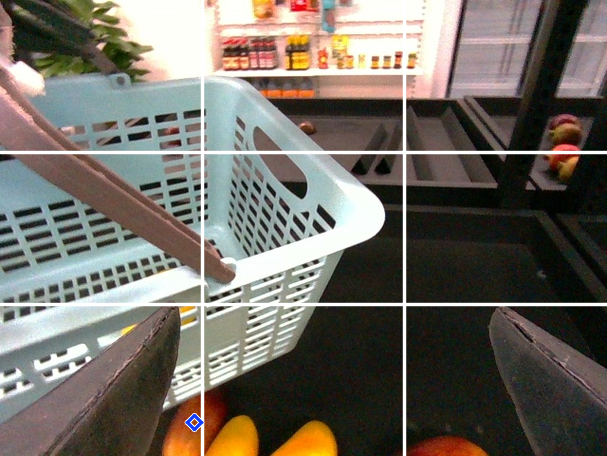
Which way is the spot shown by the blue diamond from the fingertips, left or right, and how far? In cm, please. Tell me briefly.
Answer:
Maybe 10.4 cm to the left.
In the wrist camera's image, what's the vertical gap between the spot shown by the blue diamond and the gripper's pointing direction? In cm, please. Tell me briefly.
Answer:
23.9 cm down.
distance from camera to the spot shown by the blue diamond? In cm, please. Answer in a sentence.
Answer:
Its depth is about 32.9 cm.
